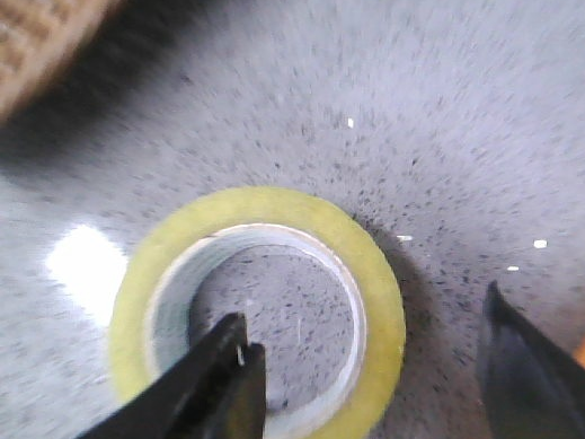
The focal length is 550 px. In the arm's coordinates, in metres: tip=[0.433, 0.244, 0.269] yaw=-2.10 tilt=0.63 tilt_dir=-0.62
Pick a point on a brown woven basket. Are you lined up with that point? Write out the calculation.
Brown woven basket: at (73, 1)
Where the gripper would land if lowered straight down: (354, 350)
Offset right in the image ≈ -0.101 m
Offset up in the image ≈ 0.125 m
Image right, in the arm's axes = (cos(yaw), sin(yaw)) = (cos(-2.10), sin(-2.10)) = (-0.505, -0.863)
Image up, in the arm's axes = (-sin(yaw), cos(yaw)) = (0.863, -0.505)
Move = offset right × image right + offset up × image up = -0.101 × (-0.505, -0.863) + 0.125 × (0.863, -0.505) = (0.159, 0.024) m
Goal = tip + move = (0.433, 0.244) + (0.159, 0.024) = (0.592, 0.268) m
Distance to move = √(0.159² + 0.024²) = 0.161 m
Lined up (within 0.02 m)? 0.161 ≥ 0.02, so no
